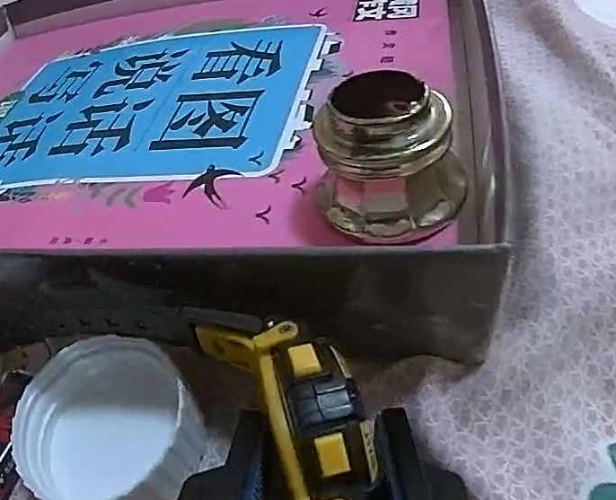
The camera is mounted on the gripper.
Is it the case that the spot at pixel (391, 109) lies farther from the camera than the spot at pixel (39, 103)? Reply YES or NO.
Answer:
NO.
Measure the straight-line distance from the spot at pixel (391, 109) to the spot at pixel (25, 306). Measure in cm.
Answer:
About 11.5 centimetres apart.
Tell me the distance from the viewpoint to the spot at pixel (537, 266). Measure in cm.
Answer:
Depth: 13.5 centimetres.
